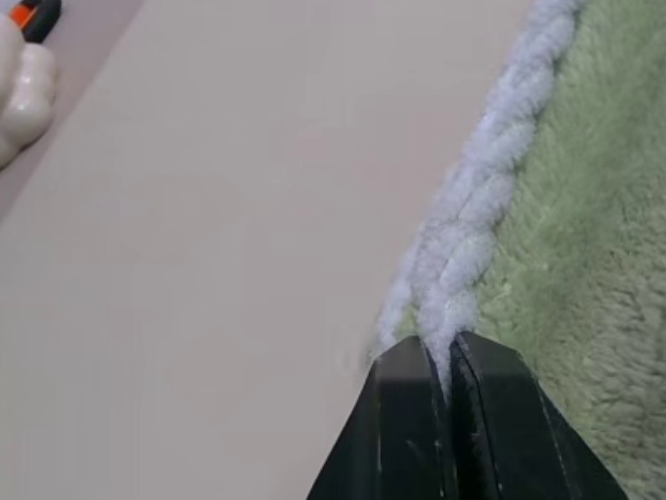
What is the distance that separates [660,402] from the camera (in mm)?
92

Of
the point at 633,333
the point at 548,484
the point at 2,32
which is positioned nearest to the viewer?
the point at 548,484

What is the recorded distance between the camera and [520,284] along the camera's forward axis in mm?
101

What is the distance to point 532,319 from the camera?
101 mm

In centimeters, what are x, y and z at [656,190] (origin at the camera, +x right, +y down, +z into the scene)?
(5.4, -1.0, 10.7)

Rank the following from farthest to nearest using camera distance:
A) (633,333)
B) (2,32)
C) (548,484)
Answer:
(2,32)
(633,333)
(548,484)

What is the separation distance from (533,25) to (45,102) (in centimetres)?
38.0

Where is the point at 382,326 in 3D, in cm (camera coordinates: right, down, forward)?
(0.8, 1.2, 10.3)

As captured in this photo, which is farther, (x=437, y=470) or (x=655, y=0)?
(x=655, y=0)

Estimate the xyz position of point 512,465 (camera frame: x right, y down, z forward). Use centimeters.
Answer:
(1.8, 2.2, 6.4)

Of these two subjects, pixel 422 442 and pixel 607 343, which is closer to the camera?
pixel 422 442

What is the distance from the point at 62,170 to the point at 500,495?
13.62 inches

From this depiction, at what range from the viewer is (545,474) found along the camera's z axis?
0.206 ft

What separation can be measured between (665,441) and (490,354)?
0.109 ft

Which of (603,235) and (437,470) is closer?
(437,470)

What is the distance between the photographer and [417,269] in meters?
0.101

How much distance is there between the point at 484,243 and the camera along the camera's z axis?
0.099m

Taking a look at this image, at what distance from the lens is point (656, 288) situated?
3.89 inches

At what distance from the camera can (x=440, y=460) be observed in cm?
6.5

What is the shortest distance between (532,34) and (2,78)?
0.387 m

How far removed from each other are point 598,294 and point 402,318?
0.033 metres

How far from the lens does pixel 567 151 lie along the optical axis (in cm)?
10.7

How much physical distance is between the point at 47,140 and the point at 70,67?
7.1 cm
